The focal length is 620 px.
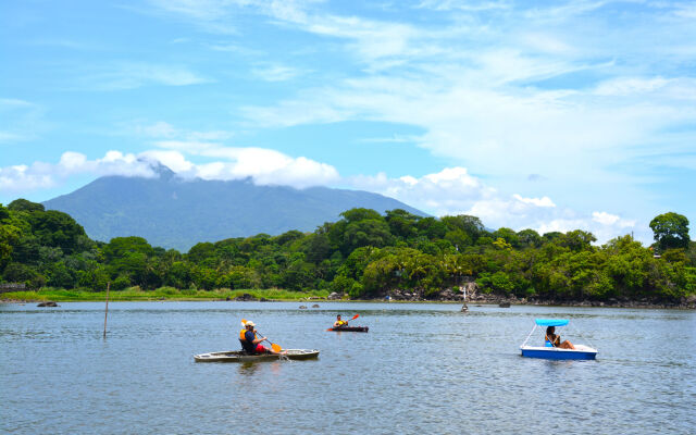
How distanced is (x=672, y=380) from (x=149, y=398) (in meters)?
25.4

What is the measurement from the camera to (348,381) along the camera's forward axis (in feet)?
97.1

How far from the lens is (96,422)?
2075 cm

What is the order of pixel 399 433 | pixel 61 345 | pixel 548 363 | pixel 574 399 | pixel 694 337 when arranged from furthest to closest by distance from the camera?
pixel 694 337 > pixel 61 345 > pixel 548 363 > pixel 574 399 > pixel 399 433

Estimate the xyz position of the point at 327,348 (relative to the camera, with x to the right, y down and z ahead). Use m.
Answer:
(-1.41, 9.19, 43.28)

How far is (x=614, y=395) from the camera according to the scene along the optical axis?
87.6 feet

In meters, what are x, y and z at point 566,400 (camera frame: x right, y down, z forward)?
(8.92, 7.50, 25.23)

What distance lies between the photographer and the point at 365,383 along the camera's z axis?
95.1ft

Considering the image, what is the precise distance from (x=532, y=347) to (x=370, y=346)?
476 inches

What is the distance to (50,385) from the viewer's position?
27.7 m

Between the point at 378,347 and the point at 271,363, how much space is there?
37.5 ft

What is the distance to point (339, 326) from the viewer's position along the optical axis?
55.0 metres

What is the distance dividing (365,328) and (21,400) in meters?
33.7

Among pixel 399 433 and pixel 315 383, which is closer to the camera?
pixel 399 433

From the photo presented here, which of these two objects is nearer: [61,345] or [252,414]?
[252,414]

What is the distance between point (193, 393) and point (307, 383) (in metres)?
5.38

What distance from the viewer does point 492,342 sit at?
48.6m

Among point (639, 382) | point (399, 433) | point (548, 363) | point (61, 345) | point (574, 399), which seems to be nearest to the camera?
point (399, 433)

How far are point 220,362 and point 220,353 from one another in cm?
64

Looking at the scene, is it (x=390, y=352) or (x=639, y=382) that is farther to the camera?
(x=390, y=352)

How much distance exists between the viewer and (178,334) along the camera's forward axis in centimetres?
5425

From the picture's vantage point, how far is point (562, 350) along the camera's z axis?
36.5 m

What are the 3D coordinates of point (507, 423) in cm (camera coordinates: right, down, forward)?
(547, 707, 2117)
